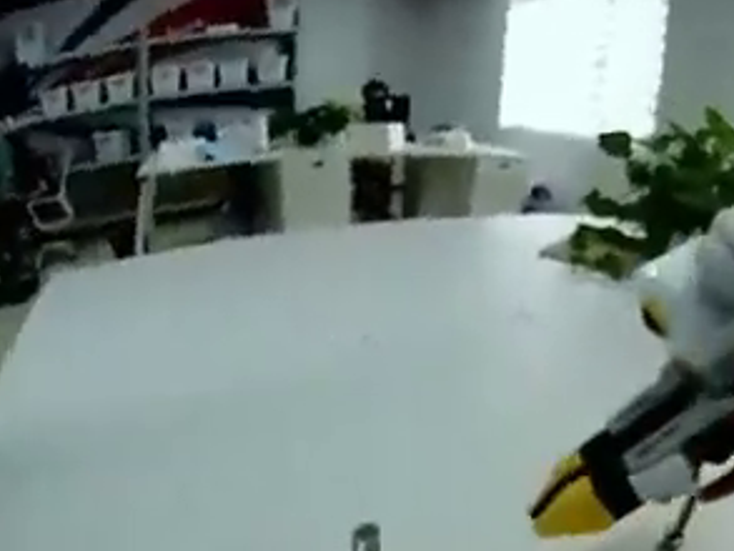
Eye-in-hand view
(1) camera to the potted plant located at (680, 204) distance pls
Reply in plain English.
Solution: Around 0.83 metres.
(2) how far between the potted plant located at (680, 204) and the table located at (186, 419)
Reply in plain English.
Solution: About 0.86 metres, straight-line.
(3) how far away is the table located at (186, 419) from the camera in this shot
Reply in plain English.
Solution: Its depth is about 0.50 metres.
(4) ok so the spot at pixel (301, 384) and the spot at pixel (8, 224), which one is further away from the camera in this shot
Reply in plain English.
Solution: It's the spot at pixel (8, 224).
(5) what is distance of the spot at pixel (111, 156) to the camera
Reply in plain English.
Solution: Maybe 4.71 metres.
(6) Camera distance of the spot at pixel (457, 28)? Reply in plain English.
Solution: It's about 4.77 metres away.
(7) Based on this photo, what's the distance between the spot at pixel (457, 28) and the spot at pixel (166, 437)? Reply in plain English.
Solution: My estimate is 5.12 metres.
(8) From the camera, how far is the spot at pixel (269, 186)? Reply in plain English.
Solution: 3.29 metres, roughly.
